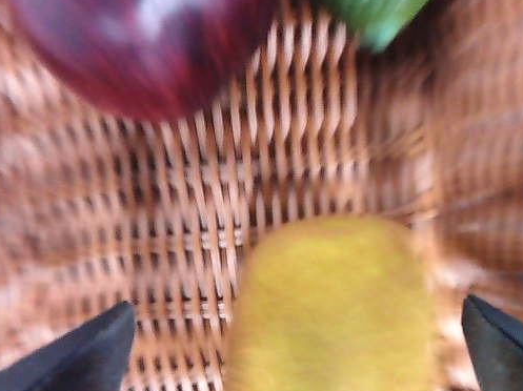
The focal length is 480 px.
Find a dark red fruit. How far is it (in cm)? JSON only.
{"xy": [136, 23], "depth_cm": 9.6}
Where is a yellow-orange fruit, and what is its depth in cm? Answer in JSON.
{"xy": [335, 334], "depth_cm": 10.7}
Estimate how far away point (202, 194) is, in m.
0.154
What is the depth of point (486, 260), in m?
0.135
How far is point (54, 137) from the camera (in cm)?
15.1
